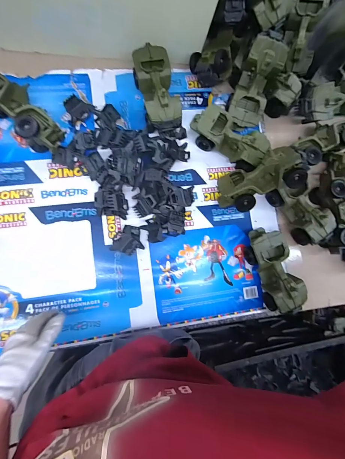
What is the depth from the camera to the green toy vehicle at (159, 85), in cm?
56.8
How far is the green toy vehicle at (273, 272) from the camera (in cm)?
56.1
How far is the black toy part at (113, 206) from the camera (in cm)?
53.8
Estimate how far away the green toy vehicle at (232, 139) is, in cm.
58.2
